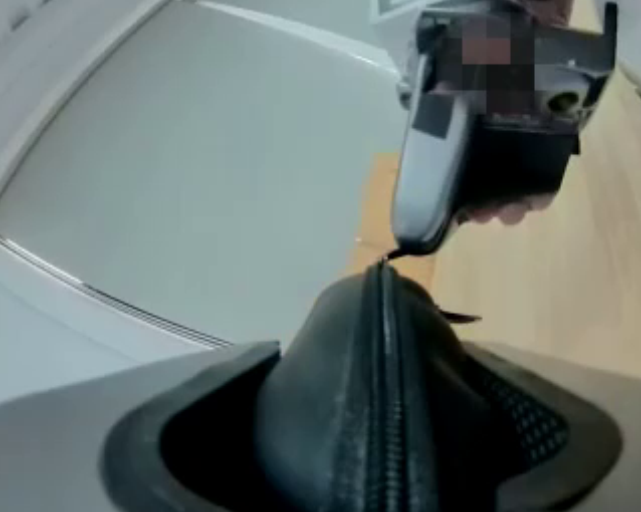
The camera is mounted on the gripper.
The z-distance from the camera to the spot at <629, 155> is 28 cm.
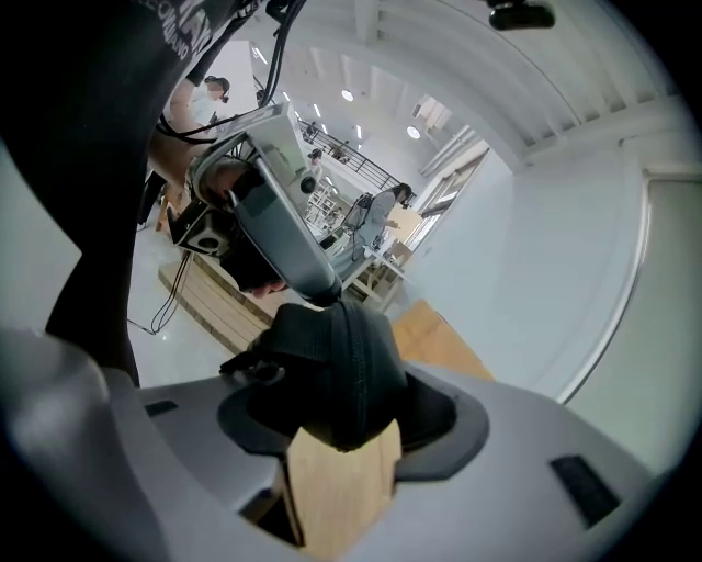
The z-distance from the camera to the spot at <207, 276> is 105 cm.
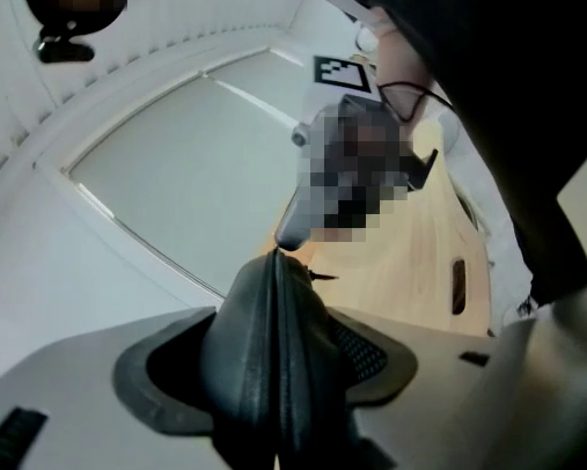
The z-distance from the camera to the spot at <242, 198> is 113 cm.
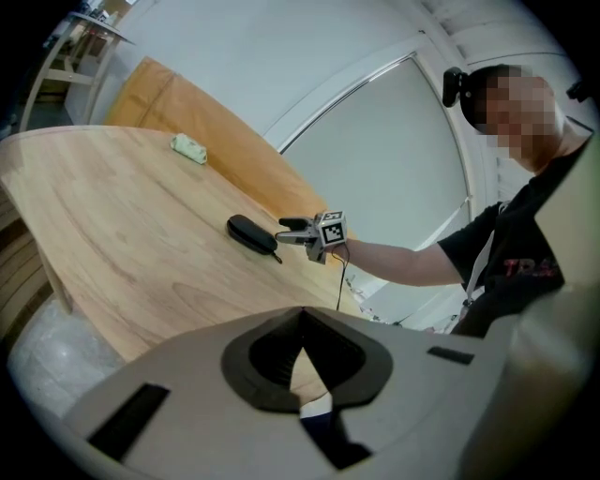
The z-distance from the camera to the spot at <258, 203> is 74 cm.
